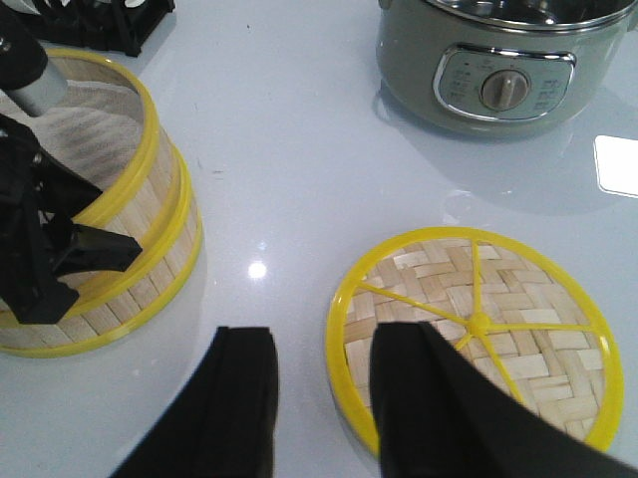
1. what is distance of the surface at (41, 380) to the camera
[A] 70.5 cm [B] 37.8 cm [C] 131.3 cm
[B] 37.8 cm
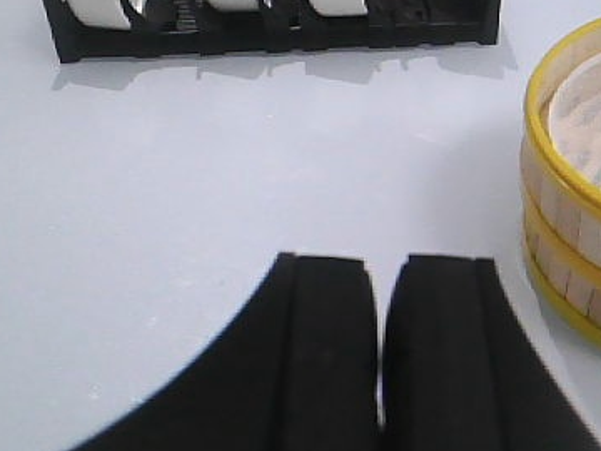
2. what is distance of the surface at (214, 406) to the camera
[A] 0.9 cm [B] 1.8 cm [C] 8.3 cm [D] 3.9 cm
[C] 8.3 cm
